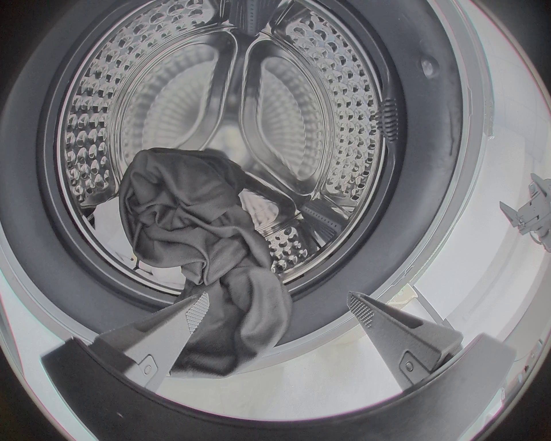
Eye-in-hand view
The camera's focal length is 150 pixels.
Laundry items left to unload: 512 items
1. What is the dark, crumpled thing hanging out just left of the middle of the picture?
It is a piece of dark cloth, possibly a garment.
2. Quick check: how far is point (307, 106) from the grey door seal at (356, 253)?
~33.1 cm.
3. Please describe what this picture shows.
A wide-angle view looks into an open front-loading washing machine, with dark fabric hanging over the rim of its drum and two gripper fingers in the foreground.
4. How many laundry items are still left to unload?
512 items
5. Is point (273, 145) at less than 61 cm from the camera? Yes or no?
Yes.
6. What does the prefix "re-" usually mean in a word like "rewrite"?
It usually means "again".
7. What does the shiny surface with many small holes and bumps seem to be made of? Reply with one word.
Metal
